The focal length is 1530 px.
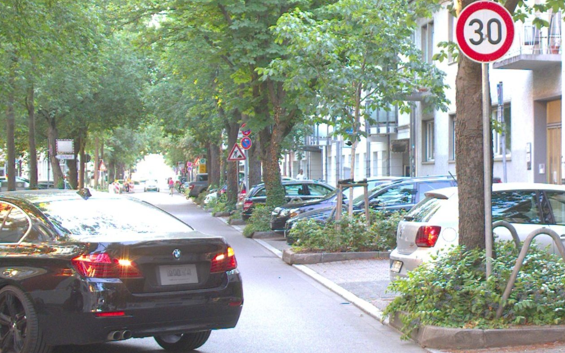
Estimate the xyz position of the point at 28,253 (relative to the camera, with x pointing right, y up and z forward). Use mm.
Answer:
(-2088, -630, 12703)

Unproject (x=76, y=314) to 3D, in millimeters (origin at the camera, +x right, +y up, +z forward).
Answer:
(-1617, -1079, 12060)

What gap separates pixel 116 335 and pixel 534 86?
2789 centimetres

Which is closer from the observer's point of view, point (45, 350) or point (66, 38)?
point (45, 350)

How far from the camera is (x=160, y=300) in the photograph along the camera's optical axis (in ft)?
40.0

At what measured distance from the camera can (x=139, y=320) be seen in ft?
39.6

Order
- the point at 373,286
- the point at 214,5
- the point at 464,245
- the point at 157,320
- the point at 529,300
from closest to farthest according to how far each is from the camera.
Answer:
the point at 157,320 → the point at 529,300 → the point at 464,245 → the point at 373,286 → the point at 214,5

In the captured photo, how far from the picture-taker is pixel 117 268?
39.7 ft

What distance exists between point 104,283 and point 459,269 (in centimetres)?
432

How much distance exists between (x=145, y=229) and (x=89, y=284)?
3.88ft

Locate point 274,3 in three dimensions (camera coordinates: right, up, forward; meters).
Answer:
(-0.19, 4.37, 39.17)

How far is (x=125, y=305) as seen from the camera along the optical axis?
1199cm

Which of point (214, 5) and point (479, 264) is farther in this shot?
point (214, 5)

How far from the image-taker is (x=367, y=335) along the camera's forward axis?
1534 cm

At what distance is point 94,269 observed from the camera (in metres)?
12.1

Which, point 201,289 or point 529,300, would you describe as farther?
point 529,300

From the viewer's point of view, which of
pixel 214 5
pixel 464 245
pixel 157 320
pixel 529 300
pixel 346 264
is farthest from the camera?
pixel 214 5

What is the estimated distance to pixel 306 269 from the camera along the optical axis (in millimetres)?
26530

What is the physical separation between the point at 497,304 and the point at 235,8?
27367 millimetres

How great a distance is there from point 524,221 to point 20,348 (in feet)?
22.4

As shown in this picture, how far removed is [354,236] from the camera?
2827cm

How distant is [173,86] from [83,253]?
63047 mm

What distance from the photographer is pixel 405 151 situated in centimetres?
5962
